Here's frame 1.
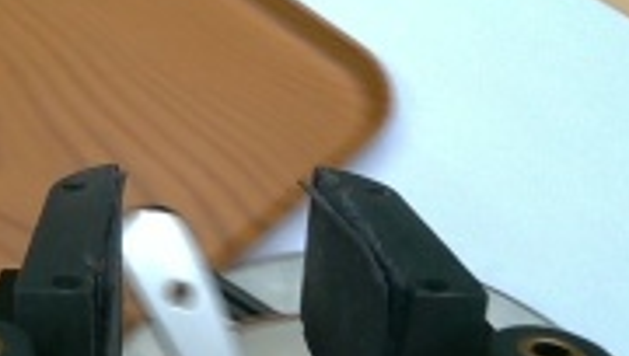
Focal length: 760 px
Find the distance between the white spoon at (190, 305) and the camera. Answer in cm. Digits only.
16.2
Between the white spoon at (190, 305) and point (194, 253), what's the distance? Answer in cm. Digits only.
1.2
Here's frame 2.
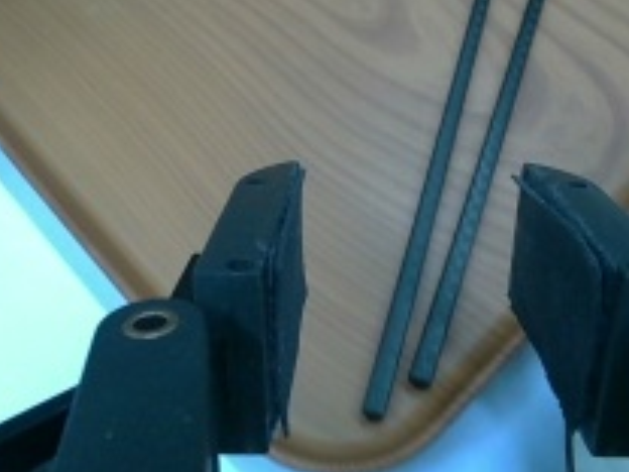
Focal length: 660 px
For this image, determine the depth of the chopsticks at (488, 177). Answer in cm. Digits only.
19.2
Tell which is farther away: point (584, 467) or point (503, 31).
point (503, 31)
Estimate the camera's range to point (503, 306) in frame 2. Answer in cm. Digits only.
17.8
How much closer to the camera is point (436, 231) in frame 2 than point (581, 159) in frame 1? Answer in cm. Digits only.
15.0
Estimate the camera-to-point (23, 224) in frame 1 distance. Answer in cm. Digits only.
24.9
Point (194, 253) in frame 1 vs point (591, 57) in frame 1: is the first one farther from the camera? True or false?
False.
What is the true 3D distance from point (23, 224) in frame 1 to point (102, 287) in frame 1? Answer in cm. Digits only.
19.1
